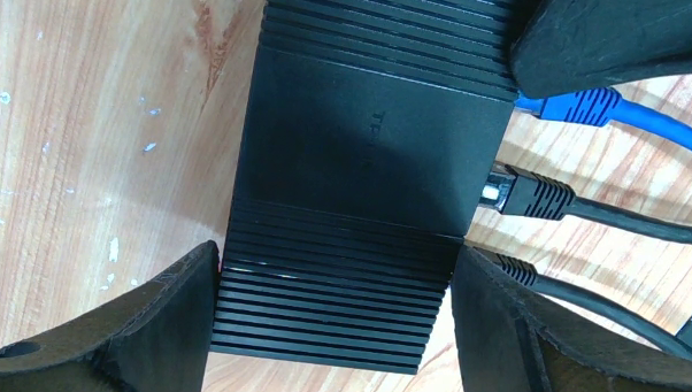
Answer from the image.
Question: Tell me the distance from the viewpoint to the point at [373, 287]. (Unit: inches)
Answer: Looks like 5.5 in.

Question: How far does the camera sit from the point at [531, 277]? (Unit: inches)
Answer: 6.4 in from the camera.

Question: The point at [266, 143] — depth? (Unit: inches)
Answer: About 4.8 in from the camera.

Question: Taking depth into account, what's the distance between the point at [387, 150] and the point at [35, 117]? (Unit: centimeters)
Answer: About 10.0 cm apart.

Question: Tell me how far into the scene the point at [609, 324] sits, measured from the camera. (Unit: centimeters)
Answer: Approximately 18.5 cm.

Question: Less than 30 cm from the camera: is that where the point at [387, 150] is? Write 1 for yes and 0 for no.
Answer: 1

